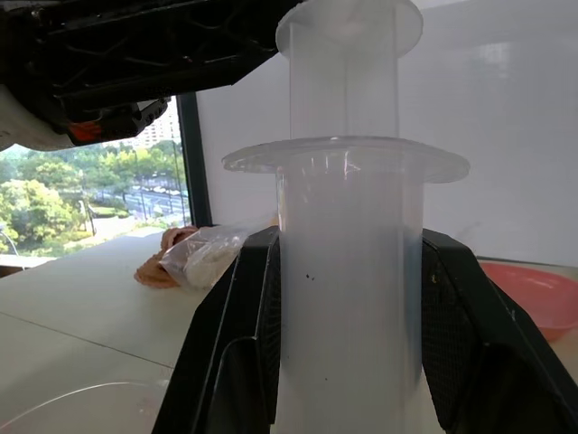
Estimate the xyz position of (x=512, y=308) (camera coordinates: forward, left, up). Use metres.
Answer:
(0.061, -0.039, -0.016)

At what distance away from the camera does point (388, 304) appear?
79 mm

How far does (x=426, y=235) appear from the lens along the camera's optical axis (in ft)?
0.28

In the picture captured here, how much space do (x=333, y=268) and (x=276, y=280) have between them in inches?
0.53

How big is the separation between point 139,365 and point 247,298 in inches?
13.10

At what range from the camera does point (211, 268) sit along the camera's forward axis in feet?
1.63

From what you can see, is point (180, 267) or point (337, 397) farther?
point (180, 267)

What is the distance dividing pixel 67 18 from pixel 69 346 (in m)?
0.41

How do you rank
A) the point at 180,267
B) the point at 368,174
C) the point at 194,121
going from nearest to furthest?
the point at 368,174 → the point at 180,267 → the point at 194,121

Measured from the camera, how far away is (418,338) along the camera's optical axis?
8.1 centimetres

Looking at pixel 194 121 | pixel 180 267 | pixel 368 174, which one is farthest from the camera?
pixel 194 121

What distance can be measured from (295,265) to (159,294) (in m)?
0.44

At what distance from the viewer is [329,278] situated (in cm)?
8.0

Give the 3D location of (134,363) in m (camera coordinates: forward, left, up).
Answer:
(0.351, 0.148, -0.144)

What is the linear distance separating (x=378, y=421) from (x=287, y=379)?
2.3 centimetres

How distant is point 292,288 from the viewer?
0.271ft

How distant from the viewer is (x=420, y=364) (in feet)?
0.27

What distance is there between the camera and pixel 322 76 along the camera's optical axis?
3.36 inches

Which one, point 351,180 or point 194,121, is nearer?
point 351,180

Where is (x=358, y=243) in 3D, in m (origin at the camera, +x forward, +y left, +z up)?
(0.078, -0.016, -0.006)

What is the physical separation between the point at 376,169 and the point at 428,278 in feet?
0.09

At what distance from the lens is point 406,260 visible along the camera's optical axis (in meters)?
0.08
